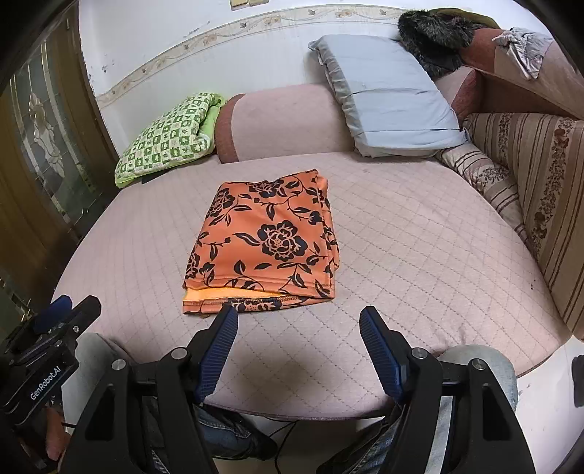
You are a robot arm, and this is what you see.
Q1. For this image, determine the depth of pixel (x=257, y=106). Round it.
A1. It's 67cm away.

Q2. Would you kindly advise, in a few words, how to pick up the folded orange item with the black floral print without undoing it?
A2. Support it from underneath, keeping it level

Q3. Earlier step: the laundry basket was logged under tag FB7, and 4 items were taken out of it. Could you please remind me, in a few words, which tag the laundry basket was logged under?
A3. Tag FB7

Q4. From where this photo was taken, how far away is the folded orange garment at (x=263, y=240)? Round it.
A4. Close to 36cm.

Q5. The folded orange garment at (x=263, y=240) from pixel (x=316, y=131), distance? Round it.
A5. About 48cm.

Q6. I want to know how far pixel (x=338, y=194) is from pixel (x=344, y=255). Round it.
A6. It comes to 19cm.

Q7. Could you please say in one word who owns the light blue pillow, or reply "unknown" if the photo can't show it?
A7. Unknown

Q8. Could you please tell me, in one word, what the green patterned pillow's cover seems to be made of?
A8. Fabric

